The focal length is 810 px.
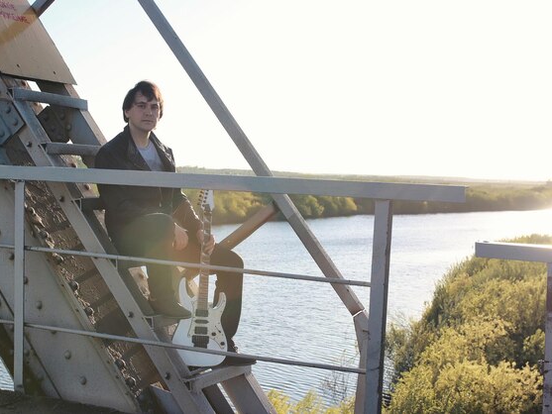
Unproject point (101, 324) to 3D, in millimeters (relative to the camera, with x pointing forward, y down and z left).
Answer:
(3676, 534, 793)

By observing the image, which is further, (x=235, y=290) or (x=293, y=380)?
(x=293, y=380)

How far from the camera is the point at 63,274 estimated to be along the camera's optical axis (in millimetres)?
3684

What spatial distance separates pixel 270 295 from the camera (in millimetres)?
16453

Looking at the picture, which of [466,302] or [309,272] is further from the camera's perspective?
[309,272]

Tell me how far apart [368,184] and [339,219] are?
39.6 m

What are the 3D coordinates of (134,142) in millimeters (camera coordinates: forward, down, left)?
(3797, -305, 665)

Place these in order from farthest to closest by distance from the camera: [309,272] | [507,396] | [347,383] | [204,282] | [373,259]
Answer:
1. [309,272]
2. [347,383]
3. [507,396]
4. [204,282]
5. [373,259]

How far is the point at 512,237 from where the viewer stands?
18.0 m

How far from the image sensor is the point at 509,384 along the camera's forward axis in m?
6.44

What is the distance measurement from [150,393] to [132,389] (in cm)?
11

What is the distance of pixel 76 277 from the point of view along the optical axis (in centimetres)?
373

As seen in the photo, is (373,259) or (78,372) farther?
(78,372)

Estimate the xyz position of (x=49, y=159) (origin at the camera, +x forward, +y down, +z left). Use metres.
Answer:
(3.81, -0.22, 1.07)

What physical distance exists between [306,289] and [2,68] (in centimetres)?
1396

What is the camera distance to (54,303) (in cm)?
368

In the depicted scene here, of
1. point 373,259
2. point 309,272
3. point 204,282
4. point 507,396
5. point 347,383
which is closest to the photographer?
point 373,259

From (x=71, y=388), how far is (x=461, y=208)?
54183 mm

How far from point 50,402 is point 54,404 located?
31 mm

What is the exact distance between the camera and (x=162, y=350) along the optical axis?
352 centimetres

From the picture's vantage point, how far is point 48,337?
12.2ft

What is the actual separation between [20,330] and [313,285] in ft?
48.2

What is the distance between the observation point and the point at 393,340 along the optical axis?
34.8 feet
